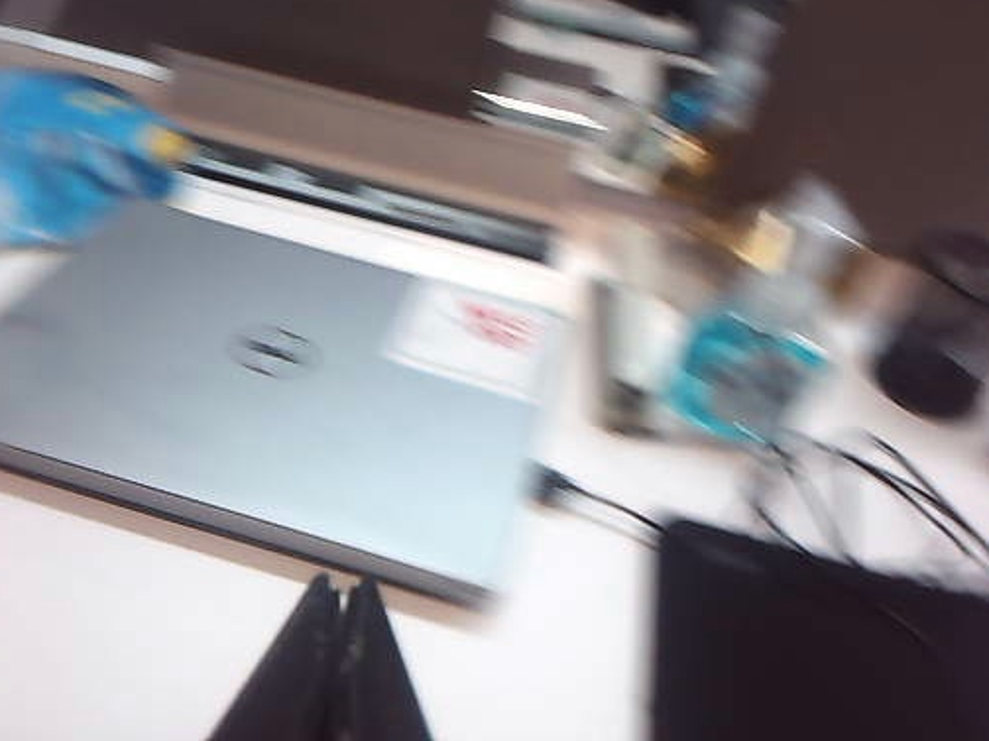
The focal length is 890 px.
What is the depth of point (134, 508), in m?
0.446
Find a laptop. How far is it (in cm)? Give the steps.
Pixel: (252, 388)
Edges: (18, 298), (534, 453)
Size in pixels = √((534 − 18)² + (453 − 298)²) = 539 px
Physical size ≈ 31.2 cm
Depth = focal length × physical size / size in pixels = 890 × 31.2 / 539 = 51.5 cm
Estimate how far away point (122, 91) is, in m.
0.750
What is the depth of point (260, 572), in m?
0.427
